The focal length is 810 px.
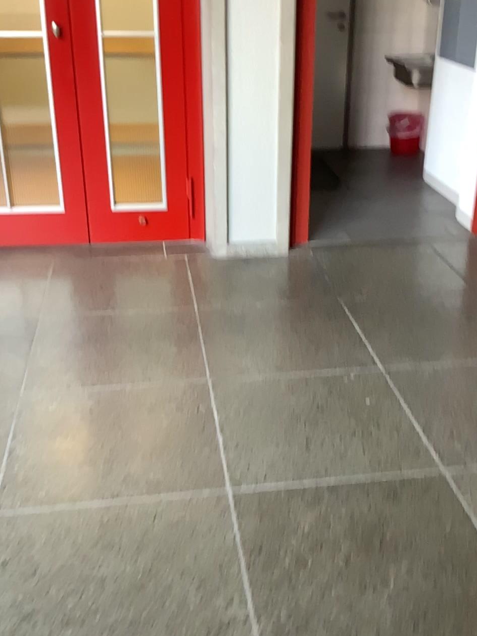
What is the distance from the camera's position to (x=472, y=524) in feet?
7.45

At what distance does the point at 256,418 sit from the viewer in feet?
9.18

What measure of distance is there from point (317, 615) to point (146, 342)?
1.61 metres

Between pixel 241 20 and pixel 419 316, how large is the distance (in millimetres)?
1637

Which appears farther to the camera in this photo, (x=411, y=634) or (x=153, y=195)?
(x=153, y=195)

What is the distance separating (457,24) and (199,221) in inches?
76.0

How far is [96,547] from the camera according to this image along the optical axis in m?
2.20

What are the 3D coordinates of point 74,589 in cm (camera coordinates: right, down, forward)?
(-41, 68, 206)

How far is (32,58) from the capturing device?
13.3 ft

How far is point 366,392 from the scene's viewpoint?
117 inches

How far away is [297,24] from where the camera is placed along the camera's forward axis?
13.1 feet

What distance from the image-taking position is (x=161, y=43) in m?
4.06

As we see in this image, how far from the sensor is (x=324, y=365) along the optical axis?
3157 mm

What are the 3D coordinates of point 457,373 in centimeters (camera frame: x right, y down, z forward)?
(85, 21, 310)

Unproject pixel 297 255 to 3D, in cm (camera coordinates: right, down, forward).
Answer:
(32, -33, 431)

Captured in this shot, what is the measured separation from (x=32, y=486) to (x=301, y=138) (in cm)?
250

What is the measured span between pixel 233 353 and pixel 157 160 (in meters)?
1.67

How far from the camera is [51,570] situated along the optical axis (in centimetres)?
213

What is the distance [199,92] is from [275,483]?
2405mm
